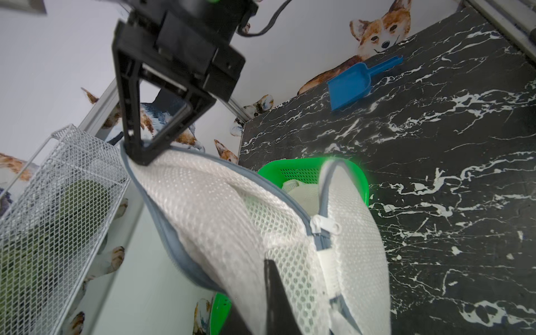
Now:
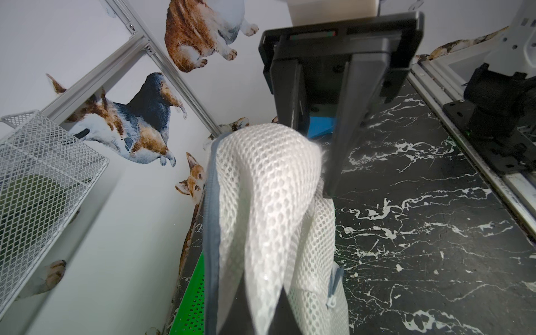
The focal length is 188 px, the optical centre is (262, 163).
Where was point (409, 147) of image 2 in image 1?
[474, 100]
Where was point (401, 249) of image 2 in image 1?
[459, 229]
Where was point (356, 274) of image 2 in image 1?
[399, 256]
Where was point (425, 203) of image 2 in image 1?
[497, 170]
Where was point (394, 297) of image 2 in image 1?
[448, 284]
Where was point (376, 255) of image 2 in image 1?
[425, 235]
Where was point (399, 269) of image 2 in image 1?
[456, 252]
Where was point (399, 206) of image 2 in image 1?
[457, 176]
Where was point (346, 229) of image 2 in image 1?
[386, 207]
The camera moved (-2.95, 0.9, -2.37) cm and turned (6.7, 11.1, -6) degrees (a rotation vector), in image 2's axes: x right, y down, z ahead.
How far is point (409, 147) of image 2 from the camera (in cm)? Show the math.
In image 1: (474, 100)
Lens distortion: small
With the camera's turn undone = (474, 100) rotated by (-6.7, -11.1, 6) degrees = (405, 148)
Disparity in x = 405 - 409 = -4 px, too small to triangulate
Estimated depth: about 45.7 cm
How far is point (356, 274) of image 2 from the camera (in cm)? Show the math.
In image 1: (399, 256)
Lens distortion: small, but non-square pixels can throw off triangulation
Estimated depth: about 36.1 cm
